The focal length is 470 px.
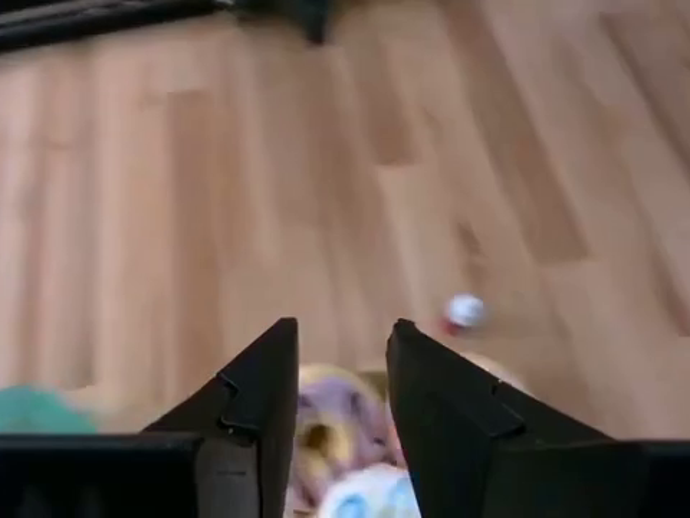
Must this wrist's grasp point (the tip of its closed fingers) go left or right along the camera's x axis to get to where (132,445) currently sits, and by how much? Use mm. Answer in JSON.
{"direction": "left", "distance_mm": 17}

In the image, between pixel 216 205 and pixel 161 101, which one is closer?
pixel 216 205

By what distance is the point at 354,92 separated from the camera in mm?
400

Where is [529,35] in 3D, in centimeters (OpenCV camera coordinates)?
(16.2, -19.7, 42.3)

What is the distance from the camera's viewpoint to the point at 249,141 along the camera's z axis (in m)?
0.382

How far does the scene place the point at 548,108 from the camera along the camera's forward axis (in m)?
0.391

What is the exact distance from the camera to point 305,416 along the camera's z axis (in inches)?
9.86

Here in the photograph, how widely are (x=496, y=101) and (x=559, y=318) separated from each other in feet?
0.609

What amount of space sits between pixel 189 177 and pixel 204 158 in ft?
0.069

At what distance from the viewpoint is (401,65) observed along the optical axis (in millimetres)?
412

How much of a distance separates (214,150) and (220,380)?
13.32 inches

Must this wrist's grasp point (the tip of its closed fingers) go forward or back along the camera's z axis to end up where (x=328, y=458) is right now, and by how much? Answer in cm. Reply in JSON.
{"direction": "forward", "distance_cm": 14.8}

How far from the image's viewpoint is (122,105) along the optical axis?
0.399 metres

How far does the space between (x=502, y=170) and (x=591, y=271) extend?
3.83 inches

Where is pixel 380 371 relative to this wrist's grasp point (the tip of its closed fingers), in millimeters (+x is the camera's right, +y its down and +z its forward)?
(21, 54, 198)

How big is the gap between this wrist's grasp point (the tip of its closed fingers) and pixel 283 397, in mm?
37

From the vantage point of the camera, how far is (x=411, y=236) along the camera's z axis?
1.141 feet

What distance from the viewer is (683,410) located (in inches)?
11.88

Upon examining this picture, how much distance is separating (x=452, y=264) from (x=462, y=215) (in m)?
0.041

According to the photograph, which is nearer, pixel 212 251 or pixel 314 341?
pixel 314 341

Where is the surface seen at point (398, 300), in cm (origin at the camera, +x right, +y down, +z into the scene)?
(3.7, 2.9, 32.9)

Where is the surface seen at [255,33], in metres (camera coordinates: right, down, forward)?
(-0.084, -0.210, 0.429)

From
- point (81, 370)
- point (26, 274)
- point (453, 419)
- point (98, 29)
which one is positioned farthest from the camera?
point (98, 29)

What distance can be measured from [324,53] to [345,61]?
0.021m

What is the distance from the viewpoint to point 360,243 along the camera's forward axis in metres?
0.346

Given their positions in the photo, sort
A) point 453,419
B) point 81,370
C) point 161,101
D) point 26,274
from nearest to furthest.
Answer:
1. point 453,419
2. point 81,370
3. point 26,274
4. point 161,101

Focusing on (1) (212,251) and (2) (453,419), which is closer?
(2) (453,419)
